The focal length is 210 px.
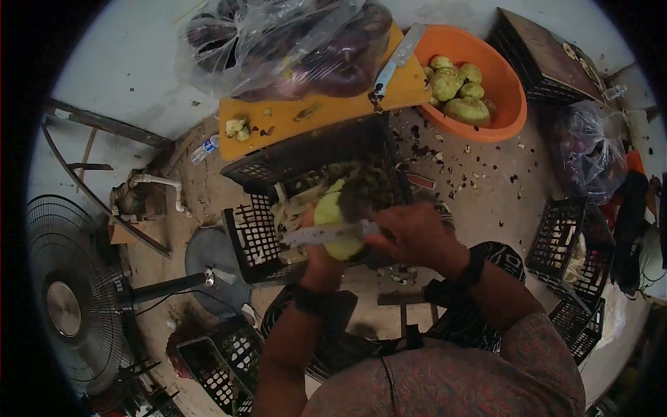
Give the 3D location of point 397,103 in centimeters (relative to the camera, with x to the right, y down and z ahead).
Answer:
(10.8, -28.4, 45.3)

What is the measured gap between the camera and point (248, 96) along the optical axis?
0.361 meters

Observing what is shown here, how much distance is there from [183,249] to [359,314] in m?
0.891

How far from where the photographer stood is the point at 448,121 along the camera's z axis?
1.716 feet

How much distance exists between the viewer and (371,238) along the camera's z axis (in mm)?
265

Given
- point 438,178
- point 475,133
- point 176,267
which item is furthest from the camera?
point 176,267

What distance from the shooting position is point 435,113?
0.534m

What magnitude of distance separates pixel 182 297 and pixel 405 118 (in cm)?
139.1

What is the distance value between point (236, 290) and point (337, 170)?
1.999ft

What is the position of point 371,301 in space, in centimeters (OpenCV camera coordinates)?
(7.0, 29.0, 73.5)

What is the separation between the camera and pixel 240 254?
0.539 metres

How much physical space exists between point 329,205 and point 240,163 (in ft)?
1.301

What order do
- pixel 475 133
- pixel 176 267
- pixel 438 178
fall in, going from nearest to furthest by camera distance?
1. pixel 475 133
2. pixel 438 178
3. pixel 176 267

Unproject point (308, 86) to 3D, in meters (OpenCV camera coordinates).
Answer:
(-0.086, -0.261, 0.348)

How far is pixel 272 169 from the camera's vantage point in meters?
0.631

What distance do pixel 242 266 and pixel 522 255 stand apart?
1.021m

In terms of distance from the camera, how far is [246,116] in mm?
484

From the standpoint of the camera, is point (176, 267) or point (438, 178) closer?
point (438, 178)

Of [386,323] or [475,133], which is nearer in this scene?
[475,133]

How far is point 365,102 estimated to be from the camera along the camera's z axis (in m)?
0.456

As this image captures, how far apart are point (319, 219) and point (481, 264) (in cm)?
23.5

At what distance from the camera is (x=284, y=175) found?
0.700m
